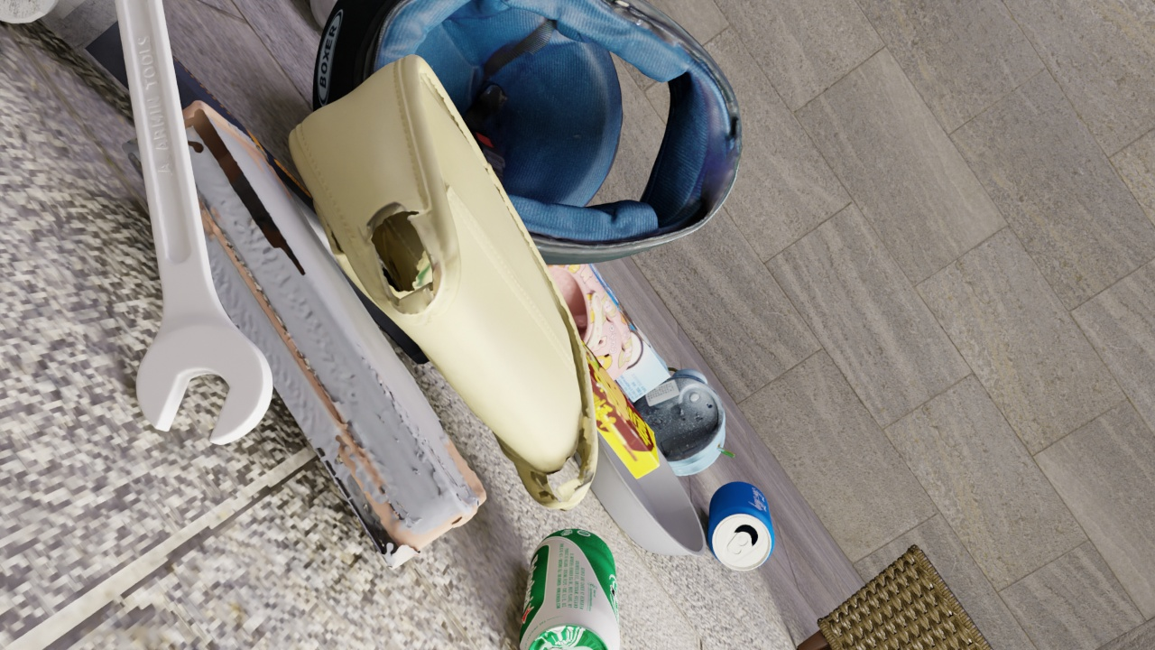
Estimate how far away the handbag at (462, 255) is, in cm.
47.1
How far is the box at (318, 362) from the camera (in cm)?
37.0
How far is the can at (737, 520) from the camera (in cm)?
105.1
